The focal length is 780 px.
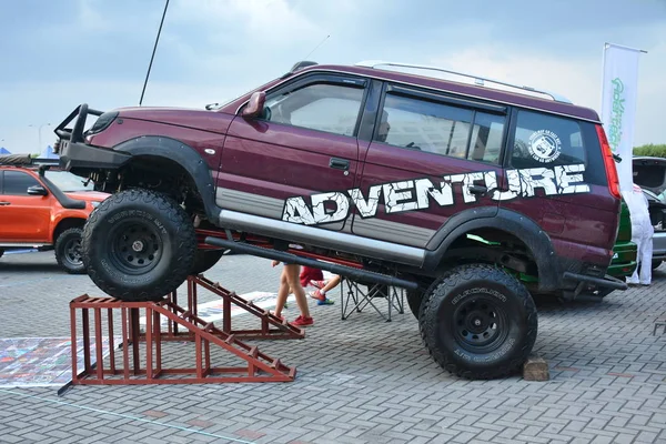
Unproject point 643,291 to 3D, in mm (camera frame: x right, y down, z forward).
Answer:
(4857, 1086, 12195)

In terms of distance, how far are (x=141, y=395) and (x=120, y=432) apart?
95cm

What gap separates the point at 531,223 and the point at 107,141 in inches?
144

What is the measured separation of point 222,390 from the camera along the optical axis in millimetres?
6410

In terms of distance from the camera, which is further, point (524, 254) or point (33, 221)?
point (33, 221)

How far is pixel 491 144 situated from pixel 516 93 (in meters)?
0.54

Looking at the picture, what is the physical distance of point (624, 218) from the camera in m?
10.2

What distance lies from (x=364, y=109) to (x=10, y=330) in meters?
5.09

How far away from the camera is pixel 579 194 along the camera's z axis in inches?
263

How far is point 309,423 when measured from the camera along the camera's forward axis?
5.50 m

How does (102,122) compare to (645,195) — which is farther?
(645,195)

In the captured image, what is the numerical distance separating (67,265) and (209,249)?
26.1 ft

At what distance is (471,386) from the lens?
6.55 metres

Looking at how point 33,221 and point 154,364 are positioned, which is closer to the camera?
point 154,364

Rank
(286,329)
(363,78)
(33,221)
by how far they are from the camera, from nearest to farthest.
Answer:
1. (363,78)
2. (286,329)
3. (33,221)

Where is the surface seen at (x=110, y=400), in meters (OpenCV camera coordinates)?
(-1.74, 1.40, 6.11)

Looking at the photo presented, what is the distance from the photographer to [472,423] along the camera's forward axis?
5496 mm

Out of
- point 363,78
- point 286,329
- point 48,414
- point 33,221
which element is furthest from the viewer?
point 33,221

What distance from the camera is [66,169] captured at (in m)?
6.60

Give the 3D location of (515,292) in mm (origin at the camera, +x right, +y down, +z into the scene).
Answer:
(1554, 600, 6629)

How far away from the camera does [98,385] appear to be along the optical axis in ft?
21.4

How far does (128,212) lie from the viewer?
642 centimetres

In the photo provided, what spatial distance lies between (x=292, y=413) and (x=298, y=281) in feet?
11.0
